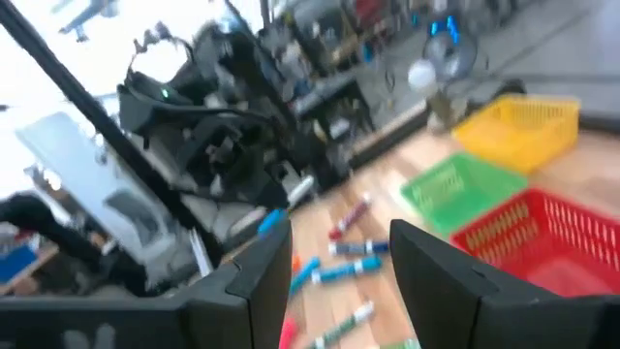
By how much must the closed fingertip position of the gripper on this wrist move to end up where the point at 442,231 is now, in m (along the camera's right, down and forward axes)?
(0.146, 0.047, 0.265)

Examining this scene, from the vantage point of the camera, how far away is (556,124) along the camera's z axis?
1.366 ft

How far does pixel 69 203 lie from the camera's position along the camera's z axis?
387.0cm

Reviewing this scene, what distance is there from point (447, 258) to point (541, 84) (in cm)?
300.5

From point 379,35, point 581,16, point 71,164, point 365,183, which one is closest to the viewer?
point 365,183

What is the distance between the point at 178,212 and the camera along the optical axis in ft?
2.58

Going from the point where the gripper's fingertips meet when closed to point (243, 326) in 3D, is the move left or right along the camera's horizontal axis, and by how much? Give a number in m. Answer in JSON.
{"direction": "left", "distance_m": 0.022}

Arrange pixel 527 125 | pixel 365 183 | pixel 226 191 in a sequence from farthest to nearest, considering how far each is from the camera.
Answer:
pixel 365 183 > pixel 527 125 > pixel 226 191

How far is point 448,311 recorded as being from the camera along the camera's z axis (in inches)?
2.74

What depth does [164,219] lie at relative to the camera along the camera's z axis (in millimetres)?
3471

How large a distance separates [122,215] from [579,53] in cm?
445.9

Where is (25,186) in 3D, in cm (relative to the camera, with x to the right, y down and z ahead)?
(-352.2, 12.9, 383.9)

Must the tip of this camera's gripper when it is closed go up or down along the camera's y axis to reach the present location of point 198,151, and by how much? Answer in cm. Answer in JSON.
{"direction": "up", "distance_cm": 4.4}

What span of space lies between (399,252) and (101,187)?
4.41 meters

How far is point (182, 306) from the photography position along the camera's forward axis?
3.6cm

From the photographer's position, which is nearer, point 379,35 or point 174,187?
point 174,187

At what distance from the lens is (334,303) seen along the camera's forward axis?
456mm

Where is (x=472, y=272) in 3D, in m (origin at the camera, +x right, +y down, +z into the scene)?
(0.035, 0.021, 0.067)

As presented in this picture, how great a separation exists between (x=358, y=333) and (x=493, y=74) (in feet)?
11.05

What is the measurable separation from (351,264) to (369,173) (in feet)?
1.04

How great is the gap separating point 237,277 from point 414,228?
0.183 feet

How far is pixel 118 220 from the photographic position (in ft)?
12.14

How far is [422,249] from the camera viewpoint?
8.1cm

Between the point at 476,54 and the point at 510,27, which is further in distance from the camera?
the point at 510,27

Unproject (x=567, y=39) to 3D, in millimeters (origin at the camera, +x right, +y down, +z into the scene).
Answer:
(2265, -1209, 2748)

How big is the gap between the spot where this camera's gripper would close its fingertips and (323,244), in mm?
512

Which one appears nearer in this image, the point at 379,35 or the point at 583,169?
the point at 583,169
